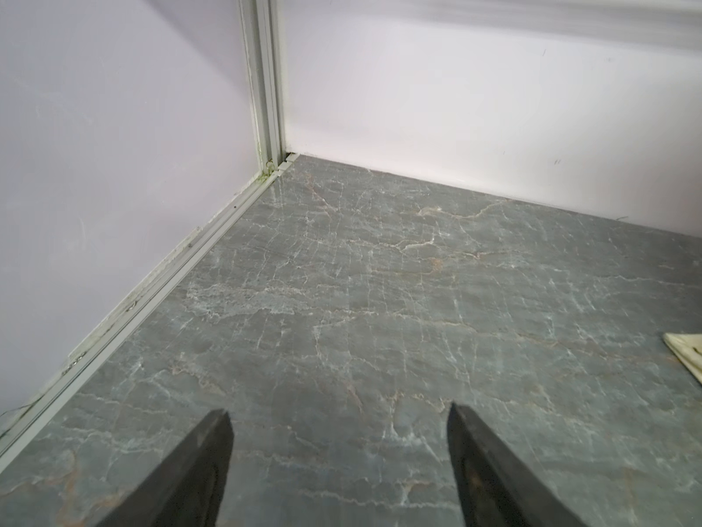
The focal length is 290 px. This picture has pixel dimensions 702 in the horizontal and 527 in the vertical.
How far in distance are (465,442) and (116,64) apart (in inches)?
12.98

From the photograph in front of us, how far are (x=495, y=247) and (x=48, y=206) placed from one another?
1.301 ft

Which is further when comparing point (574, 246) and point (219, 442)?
point (574, 246)

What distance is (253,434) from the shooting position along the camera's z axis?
0.184m

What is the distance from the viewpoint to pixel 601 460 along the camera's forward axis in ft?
0.633

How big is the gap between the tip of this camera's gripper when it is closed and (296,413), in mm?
113

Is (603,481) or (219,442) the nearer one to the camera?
(219,442)

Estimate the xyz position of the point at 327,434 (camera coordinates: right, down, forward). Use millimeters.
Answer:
(-15, 101, 188)

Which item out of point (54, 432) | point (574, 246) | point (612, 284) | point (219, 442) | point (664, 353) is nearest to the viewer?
point (219, 442)

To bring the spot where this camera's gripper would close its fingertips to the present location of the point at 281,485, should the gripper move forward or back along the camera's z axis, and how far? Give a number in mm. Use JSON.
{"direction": "forward", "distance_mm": 73}

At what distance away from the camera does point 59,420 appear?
7.04 inches

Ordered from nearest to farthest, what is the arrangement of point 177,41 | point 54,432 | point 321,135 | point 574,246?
point 54,432 < point 177,41 < point 574,246 < point 321,135

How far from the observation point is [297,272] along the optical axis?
282mm

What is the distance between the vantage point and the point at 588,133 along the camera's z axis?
1.201ft

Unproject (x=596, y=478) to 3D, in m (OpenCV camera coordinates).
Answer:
(0.146, 0.120, 0.187)

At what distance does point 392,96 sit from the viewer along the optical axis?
1.292 ft

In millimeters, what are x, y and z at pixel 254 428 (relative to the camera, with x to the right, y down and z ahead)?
(-62, 98, 186)

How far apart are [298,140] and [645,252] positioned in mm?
459

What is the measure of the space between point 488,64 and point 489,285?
0.244 meters

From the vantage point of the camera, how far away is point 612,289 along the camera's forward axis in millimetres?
298

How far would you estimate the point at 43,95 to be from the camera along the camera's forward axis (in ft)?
0.607

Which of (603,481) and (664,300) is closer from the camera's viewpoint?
(603,481)

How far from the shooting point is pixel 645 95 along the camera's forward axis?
0.334 metres

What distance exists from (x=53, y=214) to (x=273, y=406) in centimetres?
20.9

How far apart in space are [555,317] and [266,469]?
0.256 m

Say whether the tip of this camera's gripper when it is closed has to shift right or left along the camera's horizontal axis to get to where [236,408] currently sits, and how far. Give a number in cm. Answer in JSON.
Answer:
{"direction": "left", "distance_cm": 7.0}

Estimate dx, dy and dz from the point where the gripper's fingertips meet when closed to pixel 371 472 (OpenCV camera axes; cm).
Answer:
(1.8, 6.5, 8.2)
